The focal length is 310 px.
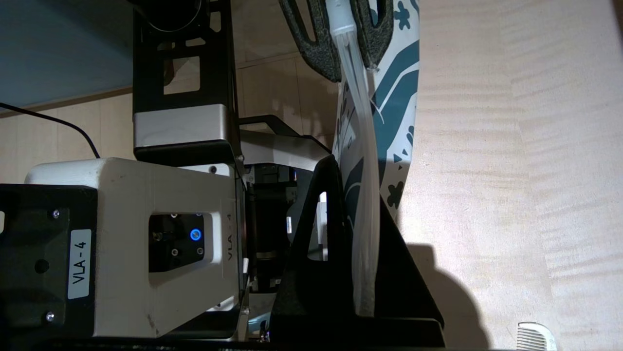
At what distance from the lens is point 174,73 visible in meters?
0.47

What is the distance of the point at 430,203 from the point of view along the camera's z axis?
25.2 cm

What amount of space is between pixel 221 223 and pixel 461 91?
30.5 centimetres

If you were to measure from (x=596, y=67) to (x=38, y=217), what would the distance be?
0.41 m

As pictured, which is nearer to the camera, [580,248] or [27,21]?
[580,248]

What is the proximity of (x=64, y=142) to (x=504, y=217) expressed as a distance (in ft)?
5.16

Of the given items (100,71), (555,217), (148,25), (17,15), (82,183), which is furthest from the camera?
(100,71)

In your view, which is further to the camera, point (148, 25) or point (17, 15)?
point (17, 15)

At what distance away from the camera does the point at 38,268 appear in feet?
0.60

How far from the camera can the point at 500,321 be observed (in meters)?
0.23

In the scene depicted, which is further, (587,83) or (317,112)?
(317,112)

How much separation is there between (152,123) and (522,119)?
1.471 ft

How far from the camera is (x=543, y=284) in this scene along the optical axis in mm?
230

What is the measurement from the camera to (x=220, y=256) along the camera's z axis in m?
0.39

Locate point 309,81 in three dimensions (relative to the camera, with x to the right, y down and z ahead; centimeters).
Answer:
(-0.9, -32.5, 109.0)

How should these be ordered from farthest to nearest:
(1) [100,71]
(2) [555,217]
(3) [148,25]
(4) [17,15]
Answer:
(1) [100,71]
(4) [17,15]
(3) [148,25]
(2) [555,217]

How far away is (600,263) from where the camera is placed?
0.23m

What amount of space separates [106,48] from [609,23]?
44.67 inches

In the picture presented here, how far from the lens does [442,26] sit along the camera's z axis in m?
0.27

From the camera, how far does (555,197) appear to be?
0.23 meters

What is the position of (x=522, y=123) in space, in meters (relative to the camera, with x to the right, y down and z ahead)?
(0.166, -0.041, 0.246)

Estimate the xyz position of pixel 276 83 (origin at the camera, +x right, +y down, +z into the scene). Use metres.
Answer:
(-0.126, -0.328, 1.123)
